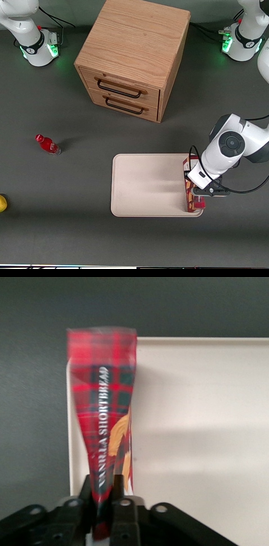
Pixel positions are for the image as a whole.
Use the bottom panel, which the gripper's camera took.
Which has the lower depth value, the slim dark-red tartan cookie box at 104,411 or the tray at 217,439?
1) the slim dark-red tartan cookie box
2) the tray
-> 1
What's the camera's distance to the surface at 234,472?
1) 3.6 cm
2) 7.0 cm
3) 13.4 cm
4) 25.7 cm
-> 4
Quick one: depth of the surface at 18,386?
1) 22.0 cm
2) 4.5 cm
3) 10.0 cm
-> 1
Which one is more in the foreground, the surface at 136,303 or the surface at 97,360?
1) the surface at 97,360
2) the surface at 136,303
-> 1
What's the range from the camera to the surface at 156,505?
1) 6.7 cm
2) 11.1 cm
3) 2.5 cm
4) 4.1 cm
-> 2
